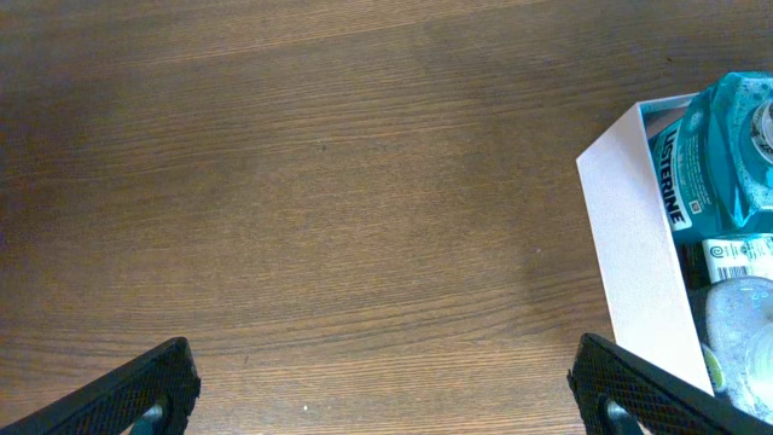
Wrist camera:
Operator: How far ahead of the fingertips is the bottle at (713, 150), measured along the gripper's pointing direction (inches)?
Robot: 4.1 in.
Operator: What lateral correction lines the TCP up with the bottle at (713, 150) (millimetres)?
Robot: Right: 152 mm.
